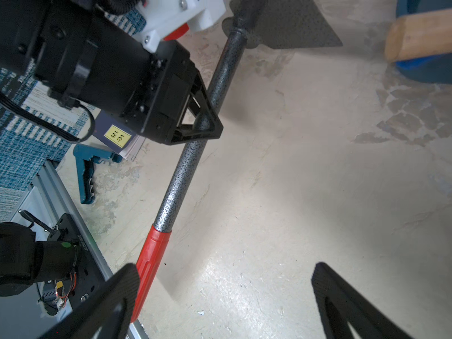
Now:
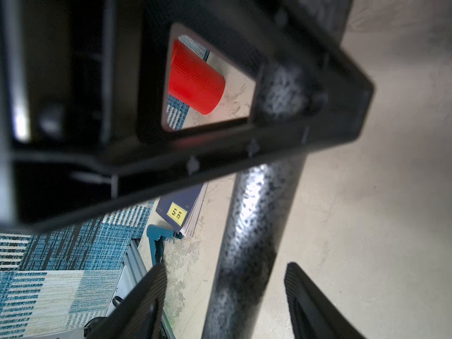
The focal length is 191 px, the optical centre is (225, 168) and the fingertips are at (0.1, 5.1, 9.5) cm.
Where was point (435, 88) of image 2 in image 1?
[358, 76]
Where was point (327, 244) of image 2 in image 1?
[259, 174]
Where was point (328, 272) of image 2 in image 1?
[255, 193]
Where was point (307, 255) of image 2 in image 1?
[242, 180]
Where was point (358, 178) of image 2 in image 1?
[295, 129]
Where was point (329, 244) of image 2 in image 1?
[261, 174]
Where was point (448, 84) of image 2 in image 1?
[365, 75]
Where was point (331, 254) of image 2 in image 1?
[261, 180]
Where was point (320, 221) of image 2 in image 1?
[258, 157]
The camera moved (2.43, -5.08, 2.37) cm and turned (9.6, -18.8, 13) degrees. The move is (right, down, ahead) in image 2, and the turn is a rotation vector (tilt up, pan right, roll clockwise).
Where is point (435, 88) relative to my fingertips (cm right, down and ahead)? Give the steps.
In image 1: (358, 76)
Lens distortion: small
With the camera's turn undone = (358, 76) rotated by (-9.6, 18.8, -13) degrees = (431, 50)
Shift in y = 50 - 88 = -38 px
Pixels from centre = 50 - 168 = -118 px
Depth = (focal length × move down - pixels from centre × move ahead) / shift = (191 × (-5.08) - (-118) × 2.37) / (-38) = (-970.28 - (-279.66)) / (-38) = -690.62 / (-38) = 18.2 cm
Right of the camera ≈ 20.1 cm
Down from the camera ≈ -7.0 cm
Offset = (right, down, depth) - fingertips = (20.1, -7.0, 18.2) - (0.1, 5.1, 9.5) = (20.0, -12.1, 8.7) cm
Between the fingers? no
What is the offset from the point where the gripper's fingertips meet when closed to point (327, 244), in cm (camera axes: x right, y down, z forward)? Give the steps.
In image 1: (259, 174)
Lens distortion: small, but non-square pixels can throw off triangulation
Depth by eye ≈ 21.7 cm
Right of the camera ≈ 11.6 cm
Down from the camera ≈ 8.2 cm
Offset = (right, down, depth) - fingertips = (11.6, 8.2, 21.7) - (0.1, 5.1, 9.5) = (11.5, 3.1, 12.2) cm
Between the fingers? no
